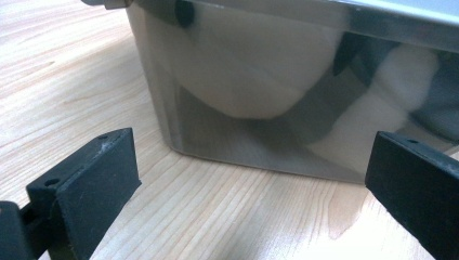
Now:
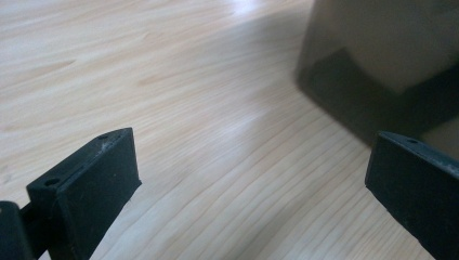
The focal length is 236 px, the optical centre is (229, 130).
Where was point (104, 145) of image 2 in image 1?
on the gripper
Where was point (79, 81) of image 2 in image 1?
out of view
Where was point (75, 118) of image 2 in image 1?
out of view
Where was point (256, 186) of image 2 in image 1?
out of view
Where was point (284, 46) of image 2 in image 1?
[113, 97]
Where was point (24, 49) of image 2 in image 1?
out of view
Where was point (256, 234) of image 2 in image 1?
out of view
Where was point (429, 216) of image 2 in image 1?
on the gripper
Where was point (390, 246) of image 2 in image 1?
out of view
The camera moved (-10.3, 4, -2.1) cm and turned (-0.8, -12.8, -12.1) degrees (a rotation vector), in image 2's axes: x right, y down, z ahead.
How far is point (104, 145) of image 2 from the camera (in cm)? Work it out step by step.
Same point in image 1: it moves with the camera, so can't triangulate
Estimated depth ≈ 7.4 cm
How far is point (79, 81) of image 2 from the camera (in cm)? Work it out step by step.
Same point in image 1: out of view, so can't triangulate
Estimated depth ≈ 18.6 cm
